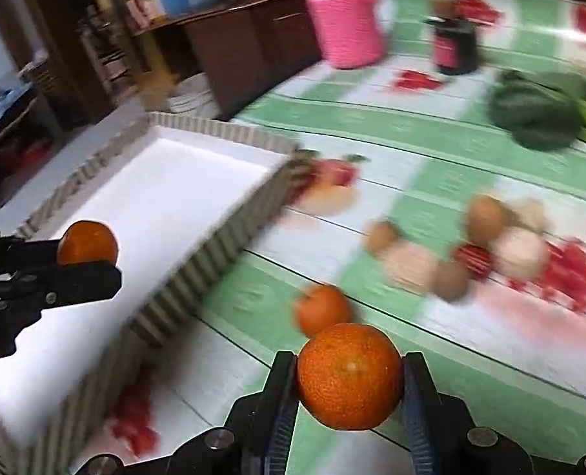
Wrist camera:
Prompt: For my depth test, please say which of the tray at x=182, y=192 and the spot at x=415, y=45 is the farther object.
Response: the spot at x=415, y=45

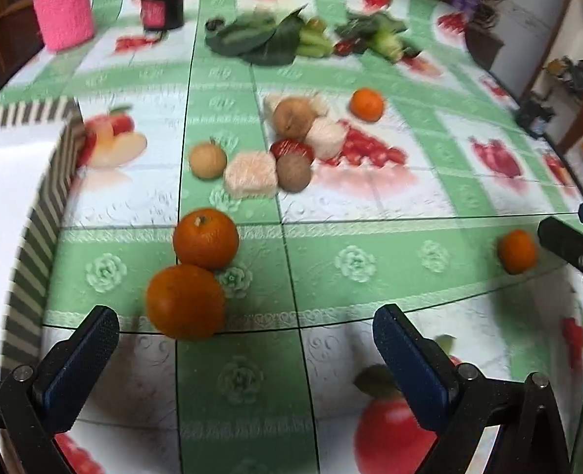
Prompt: For my depth test, please say which of the pink jar at x=62, y=0 and the spot at x=138, y=338 is the farther object.
Response: the pink jar at x=62, y=0

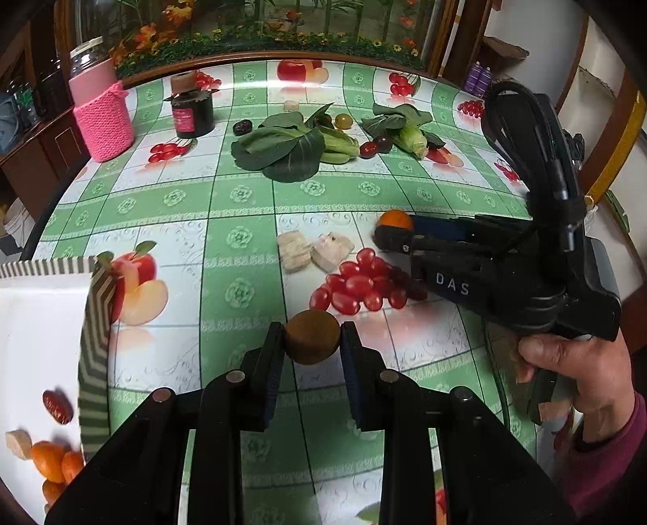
Prompt: For my depth test, please say which of the dark jar at x=192, y=113 and the spot at x=136, y=264 is the farther object.
Response: the dark jar at x=192, y=113

